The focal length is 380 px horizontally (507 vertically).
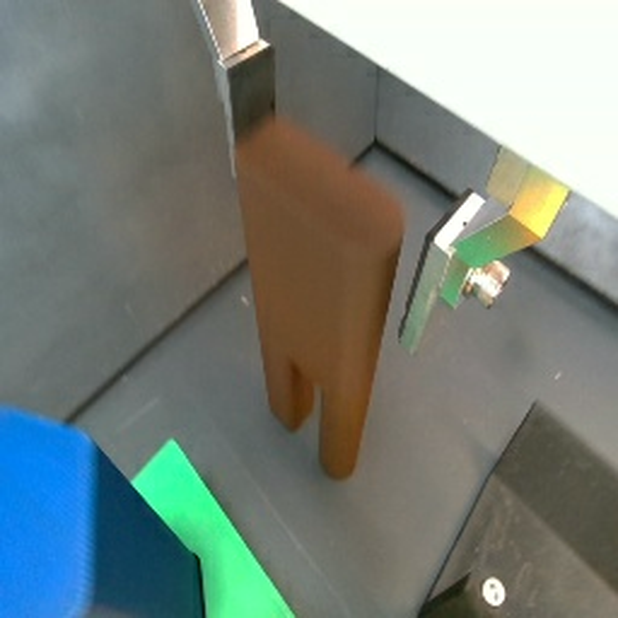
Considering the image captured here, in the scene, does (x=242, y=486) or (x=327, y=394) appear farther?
(x=242, y=486)

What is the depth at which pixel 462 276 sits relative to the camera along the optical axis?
10.9 cm

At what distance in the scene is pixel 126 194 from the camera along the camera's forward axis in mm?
258

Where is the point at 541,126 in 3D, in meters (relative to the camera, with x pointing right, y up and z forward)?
(0.042, 0.024, 0.065)

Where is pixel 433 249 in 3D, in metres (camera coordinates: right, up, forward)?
(0.038, 0.013, 0.109)

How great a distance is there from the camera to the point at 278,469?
0.770 ft

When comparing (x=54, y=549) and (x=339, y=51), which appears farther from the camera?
(x=339, y=51)

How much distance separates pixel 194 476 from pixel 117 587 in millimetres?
102

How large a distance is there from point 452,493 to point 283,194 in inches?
7.06

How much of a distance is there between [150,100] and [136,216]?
0.062 metres

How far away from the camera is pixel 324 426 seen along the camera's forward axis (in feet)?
0.639

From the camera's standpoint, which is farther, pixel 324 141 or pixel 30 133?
pixel 324 141

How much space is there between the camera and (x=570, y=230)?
0.948ft

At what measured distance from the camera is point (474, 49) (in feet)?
0.222

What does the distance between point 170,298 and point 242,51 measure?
16.8 cm

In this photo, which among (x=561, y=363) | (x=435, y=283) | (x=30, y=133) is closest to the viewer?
(x=435, y=283)

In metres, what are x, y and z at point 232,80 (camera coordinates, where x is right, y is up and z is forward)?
(-0.025, 0.063, 0.137)

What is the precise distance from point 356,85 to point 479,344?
0.692 feet

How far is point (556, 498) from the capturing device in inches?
8.14

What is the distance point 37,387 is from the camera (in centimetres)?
23.4

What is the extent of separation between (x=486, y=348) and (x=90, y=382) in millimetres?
275

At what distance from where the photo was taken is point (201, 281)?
286mm

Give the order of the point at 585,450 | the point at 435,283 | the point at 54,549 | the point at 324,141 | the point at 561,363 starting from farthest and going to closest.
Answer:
the point at 324,141
the point at 561,363
the point at 585,450
the point at 435,283
the point at 54,549
